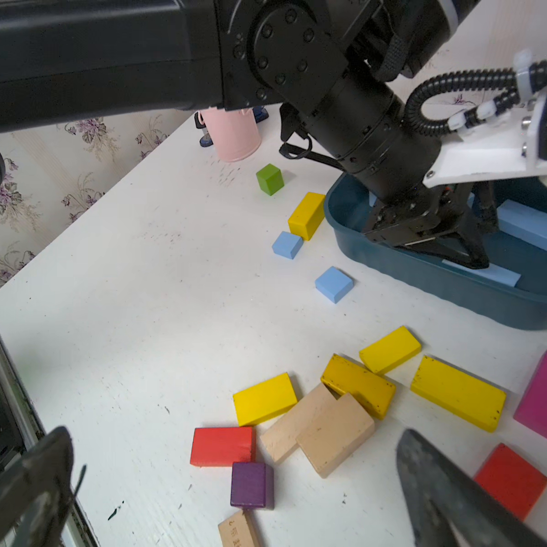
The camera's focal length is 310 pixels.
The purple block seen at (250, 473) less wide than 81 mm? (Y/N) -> Y
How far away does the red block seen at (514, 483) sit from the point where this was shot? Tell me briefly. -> Close to 212 mm.
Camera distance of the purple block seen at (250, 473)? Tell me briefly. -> Looks like 255 mm.
